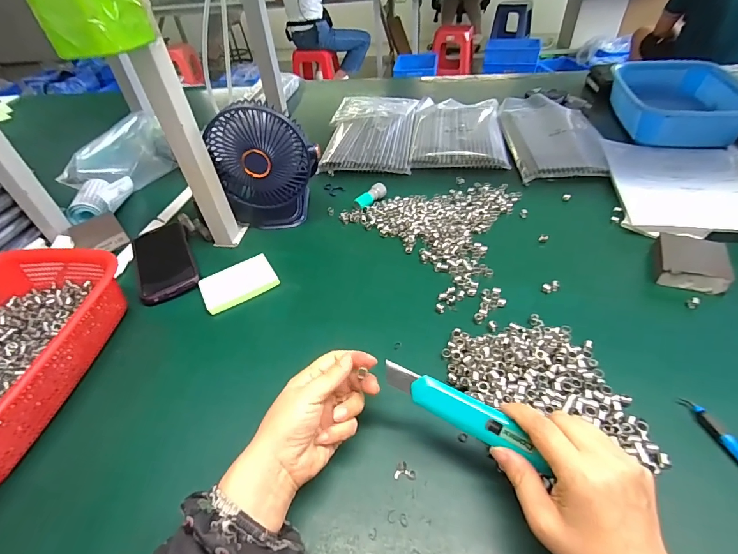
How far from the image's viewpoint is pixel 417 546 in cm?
28.8

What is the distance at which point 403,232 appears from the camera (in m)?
0.571

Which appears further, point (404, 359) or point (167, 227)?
point (167, 227)

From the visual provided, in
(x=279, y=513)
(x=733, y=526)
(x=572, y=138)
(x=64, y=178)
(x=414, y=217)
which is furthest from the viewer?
(x=64, y=178)

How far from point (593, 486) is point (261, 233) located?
52.9 centimetres

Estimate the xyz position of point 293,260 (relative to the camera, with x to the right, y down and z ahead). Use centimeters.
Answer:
(-10.8, -2.4, 54.1)

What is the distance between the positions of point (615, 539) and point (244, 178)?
556mm

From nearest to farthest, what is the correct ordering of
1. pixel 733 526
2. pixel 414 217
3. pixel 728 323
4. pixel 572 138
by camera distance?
pixel 733 526
pixel 728 323
pixel 414 217
pixel 572 138

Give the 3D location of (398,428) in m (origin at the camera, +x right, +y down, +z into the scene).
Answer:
(0.027, 0.143, 0.352)

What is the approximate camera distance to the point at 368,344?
0.434 m

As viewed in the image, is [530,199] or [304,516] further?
[530,199]

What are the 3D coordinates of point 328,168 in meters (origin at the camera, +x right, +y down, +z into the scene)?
(-0.079, -0.212, 0.733)

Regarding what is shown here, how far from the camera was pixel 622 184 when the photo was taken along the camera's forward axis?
2.001 ft

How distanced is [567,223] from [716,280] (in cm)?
19.0

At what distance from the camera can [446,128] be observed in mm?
809

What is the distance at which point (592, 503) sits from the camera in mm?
220

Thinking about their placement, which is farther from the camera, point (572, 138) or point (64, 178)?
point (64, 178)

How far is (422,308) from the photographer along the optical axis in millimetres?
462

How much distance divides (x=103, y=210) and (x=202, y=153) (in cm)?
30.1

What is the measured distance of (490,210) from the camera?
0.598m

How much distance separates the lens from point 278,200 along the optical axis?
0.572 metres

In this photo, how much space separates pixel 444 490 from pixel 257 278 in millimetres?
344

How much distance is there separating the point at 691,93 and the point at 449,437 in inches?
40.07
